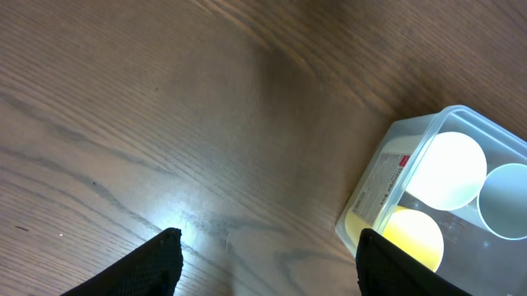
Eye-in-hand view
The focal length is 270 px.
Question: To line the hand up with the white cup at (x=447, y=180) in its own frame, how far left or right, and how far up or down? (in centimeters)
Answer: Right by 17.5 cm, down by 6.7 cm

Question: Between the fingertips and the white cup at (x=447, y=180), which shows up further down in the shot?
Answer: The fingertips

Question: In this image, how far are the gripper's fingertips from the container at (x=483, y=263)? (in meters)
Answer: Roughly 0.419 m

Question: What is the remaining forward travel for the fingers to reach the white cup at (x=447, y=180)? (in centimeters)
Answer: Roughly 14.5 cm

